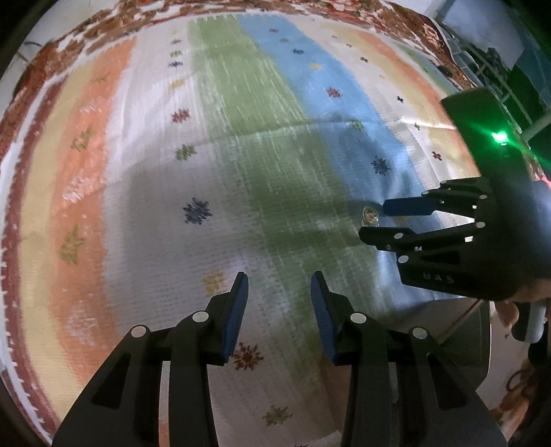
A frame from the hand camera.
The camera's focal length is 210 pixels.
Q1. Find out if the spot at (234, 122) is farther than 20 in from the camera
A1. No.

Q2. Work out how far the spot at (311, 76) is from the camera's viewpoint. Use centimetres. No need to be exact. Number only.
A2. 23

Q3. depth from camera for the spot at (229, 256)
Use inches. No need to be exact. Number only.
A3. 6

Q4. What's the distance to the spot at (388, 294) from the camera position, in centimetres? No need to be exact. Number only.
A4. 17

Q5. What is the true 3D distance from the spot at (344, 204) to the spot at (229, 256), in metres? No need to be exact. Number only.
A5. 0.11

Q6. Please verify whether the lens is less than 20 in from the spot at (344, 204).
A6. Yes.

